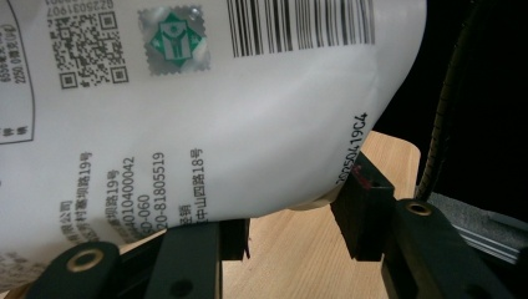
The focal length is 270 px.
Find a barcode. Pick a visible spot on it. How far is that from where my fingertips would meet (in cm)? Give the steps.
Where the fingertips would meet: pixel (287, 167), depth ≈ 11.4 cm
Barcode: pixel (278, 26), depth ≈ 6.0 cm
Ahead = object depth - fingertip depth = 6.0 - 11.4 = -5.4 cm
Right of the fingertips ≈ -0.6 cm
Down from the fingertips ≈ -3.5 cm
Distance = sqrt(ahead^2 + right^2 + down^2) = sqrt((-5.4)^2 + (-0.6)^2 + (-3.5)^2) = 6.5 cm
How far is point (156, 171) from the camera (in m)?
0.061
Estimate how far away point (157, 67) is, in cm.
6.1
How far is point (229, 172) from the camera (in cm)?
6.1
